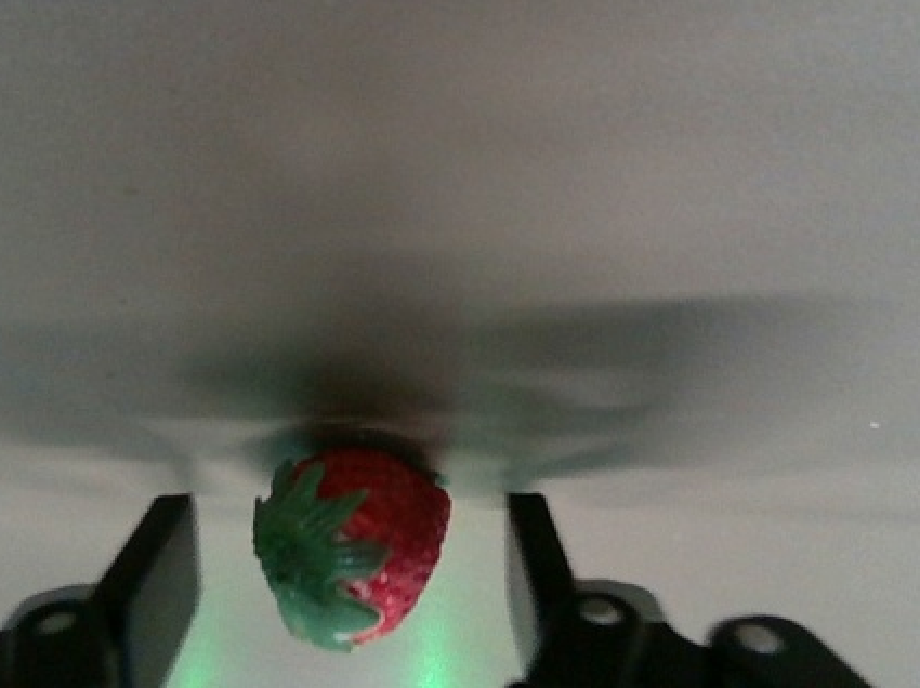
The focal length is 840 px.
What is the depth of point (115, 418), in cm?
14.7
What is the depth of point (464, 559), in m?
0.189
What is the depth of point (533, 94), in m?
0.086
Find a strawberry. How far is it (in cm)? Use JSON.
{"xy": [349, 524], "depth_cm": 13.1}
